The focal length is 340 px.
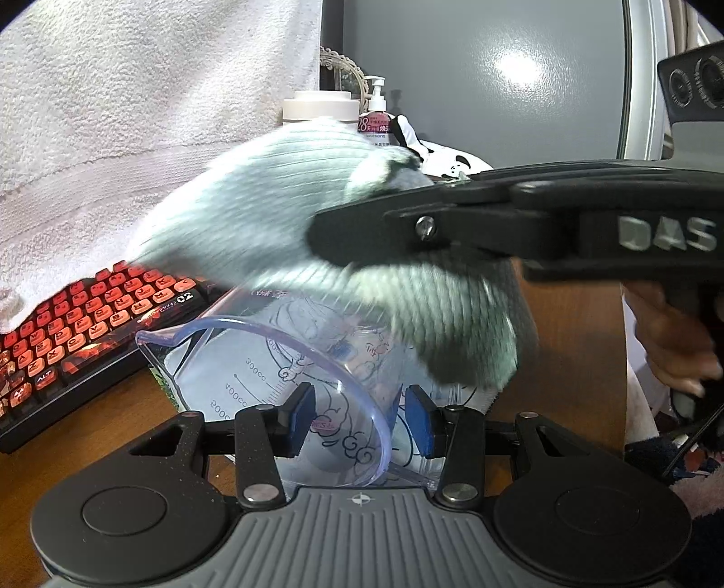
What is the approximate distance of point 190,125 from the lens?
13.43 inches

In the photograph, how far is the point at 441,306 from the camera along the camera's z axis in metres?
0.098

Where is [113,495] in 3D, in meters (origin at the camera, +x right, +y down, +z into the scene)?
(-0.051, 0.038, 0.045)

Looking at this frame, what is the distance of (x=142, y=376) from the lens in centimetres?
19.9

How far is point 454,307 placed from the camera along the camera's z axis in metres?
0.099

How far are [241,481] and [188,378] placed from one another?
0.082 meters

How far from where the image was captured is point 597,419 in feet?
0.594

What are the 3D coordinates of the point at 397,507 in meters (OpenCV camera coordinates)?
(0.006, 0.037, 0.054)

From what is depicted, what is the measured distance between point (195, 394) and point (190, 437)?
2.32 inches

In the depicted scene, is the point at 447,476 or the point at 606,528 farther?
the point at 447,476

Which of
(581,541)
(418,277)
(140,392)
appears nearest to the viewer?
(581,541)

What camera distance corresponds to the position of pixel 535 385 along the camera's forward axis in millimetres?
212

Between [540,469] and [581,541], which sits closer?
[581,541]

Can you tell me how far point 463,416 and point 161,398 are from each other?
189mm

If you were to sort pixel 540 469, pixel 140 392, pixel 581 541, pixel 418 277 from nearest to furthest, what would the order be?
1. pixel 581 541
2. pixel 540 469
3. pixel 418 277
4. pixel 140 392

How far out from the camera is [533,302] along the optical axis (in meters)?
0.311

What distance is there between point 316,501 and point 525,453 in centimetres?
5.0

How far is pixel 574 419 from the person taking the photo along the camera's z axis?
18.3cm

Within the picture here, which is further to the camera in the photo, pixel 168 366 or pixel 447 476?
pixel 168 366

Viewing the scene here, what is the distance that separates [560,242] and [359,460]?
0.340 ft

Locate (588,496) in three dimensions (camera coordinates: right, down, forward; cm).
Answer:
(4.4, 3.7, 4.8)

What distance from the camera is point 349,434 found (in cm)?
13.0

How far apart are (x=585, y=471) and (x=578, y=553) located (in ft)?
0.078
